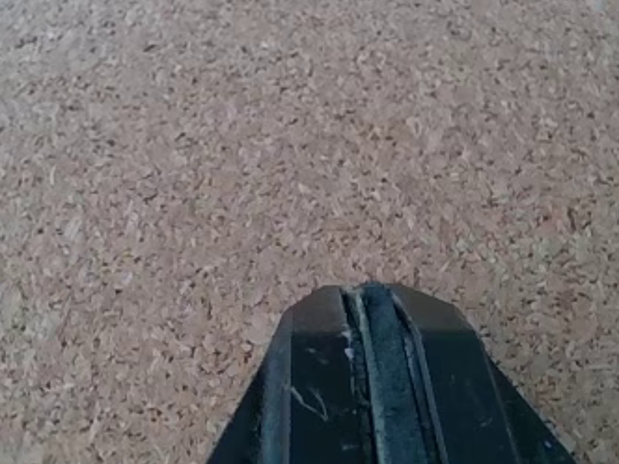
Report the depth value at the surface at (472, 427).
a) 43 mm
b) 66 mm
b
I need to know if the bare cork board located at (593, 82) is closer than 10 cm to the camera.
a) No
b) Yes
a
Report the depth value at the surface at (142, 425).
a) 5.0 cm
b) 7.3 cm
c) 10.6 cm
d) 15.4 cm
c
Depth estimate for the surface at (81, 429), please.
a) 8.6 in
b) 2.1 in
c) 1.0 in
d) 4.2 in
d
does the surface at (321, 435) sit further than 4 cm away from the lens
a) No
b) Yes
b
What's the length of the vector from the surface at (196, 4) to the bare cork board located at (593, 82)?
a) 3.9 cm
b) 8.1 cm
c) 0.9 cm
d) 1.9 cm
b
